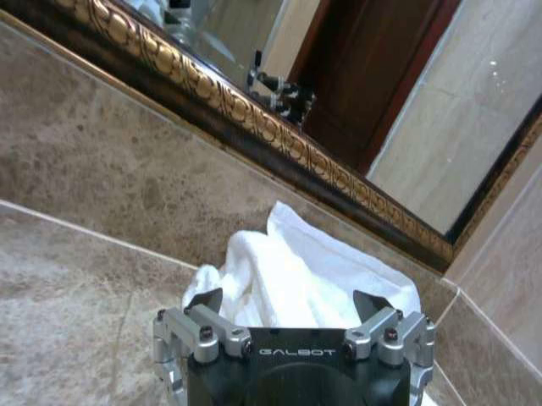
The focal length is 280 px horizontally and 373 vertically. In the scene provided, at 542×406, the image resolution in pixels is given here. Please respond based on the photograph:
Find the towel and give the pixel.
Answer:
[295, 283]

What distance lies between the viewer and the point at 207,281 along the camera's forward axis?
0.912ft
